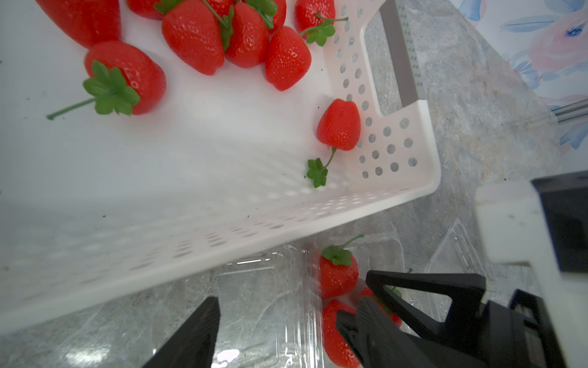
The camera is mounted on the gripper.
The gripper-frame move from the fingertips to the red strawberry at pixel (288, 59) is 0.0 inches left, 3.9 inches up and 5.2 inches forward.
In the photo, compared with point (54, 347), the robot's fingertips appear higher.
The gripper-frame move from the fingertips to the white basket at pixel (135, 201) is 4.1 inches left, 0.7 inches up and 2.3 inches forward.
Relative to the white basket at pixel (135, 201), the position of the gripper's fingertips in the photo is lower.
